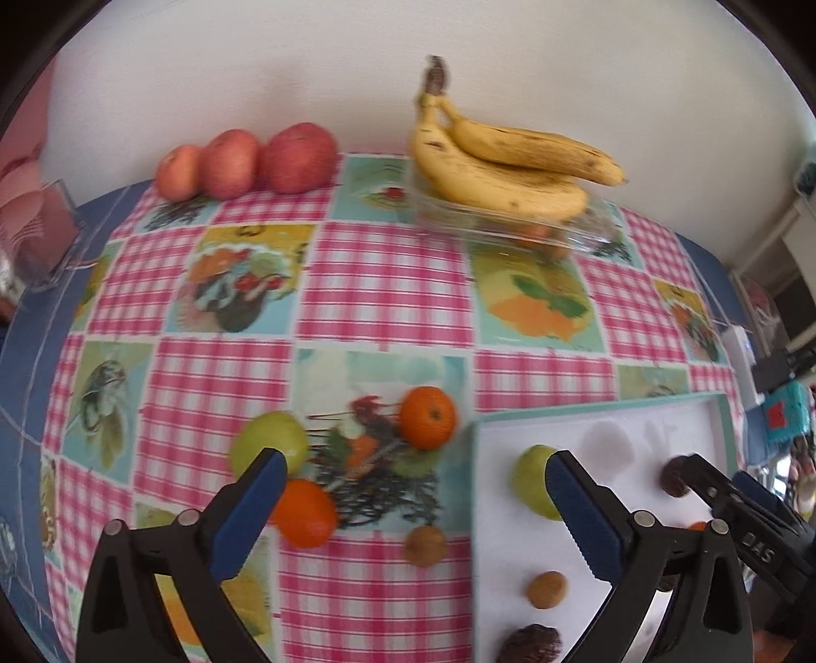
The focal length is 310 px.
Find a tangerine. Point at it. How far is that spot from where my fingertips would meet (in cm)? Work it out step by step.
Where the fingertips would meet: pixel (412, 440), depth ≈ 13.1 cm
Tangerine: pixel (426, 410), depth ≈ 17.2 cm
Forward = object depth − fingertip depth = 17.2 − 13.1 = 4.1 cm
Right of the fingertips ≈ 0.8 cm
Down from the fingertips ≈ -0.6 cm
Distance = √(forward² + right² + down²) = √(4.1² + 0.8² + (-0.6)²) = 4.2 cm
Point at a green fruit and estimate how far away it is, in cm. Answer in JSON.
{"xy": [528, 486], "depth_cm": 15.6}
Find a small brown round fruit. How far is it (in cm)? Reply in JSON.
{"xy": [426, 546], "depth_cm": 14.9}
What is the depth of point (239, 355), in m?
0.20
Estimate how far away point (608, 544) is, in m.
0.06
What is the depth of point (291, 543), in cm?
13.7
